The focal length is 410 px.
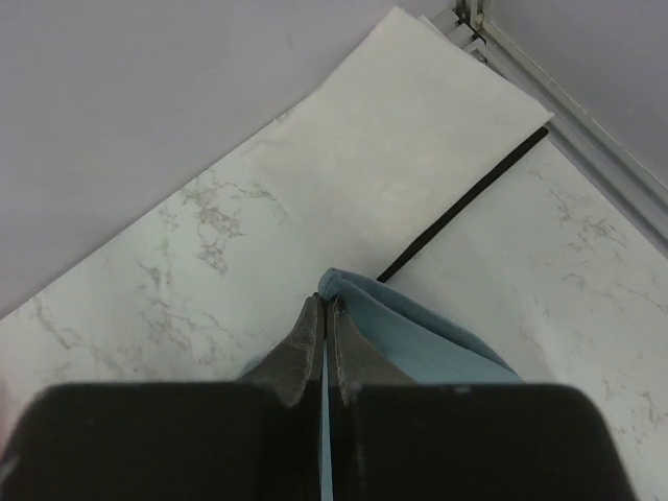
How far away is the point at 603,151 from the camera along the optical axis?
0.406m

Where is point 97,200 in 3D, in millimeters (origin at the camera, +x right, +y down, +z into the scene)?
(-274, -59, 473)

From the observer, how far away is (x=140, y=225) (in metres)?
0.525

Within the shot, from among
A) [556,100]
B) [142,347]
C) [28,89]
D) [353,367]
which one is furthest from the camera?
[142,347]

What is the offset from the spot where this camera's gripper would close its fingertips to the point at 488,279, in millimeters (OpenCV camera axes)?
(152, 6, 240)

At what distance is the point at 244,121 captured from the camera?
1.598 feet

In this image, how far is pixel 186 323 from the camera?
468 mm

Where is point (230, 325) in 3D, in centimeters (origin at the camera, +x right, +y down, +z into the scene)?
(-11.3, 8.2, 45.2)

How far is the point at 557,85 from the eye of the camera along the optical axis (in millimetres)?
445

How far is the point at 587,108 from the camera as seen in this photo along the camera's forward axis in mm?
426

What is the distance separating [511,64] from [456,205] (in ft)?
0.679

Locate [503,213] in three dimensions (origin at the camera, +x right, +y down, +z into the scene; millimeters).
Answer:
(169, -38, 400)

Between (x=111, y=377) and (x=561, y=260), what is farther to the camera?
(x=111, y=377)

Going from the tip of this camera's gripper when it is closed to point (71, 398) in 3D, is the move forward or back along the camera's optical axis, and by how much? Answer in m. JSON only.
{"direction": "back", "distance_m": 0.116}

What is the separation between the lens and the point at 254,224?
1.565 ft

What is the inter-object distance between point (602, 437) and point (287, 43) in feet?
1.518

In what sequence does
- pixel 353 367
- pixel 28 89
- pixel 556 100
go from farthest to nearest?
pixel 556 100 > pixel 28 89 > pixel 353 367

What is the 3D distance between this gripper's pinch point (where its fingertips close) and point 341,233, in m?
0.267

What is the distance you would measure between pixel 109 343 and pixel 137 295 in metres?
0.066

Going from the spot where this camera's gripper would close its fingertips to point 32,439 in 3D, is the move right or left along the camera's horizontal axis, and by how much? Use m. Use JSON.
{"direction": "left", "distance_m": 0.021}

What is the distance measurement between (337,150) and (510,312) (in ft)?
0.779

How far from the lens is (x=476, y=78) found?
41.3cm

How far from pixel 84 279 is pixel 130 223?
0.094 metres

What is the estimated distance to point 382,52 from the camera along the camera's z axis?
0.450 metres

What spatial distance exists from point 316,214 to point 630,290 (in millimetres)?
296

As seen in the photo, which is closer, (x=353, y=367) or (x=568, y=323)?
(x=353, y=367)

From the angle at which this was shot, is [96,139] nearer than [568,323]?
No
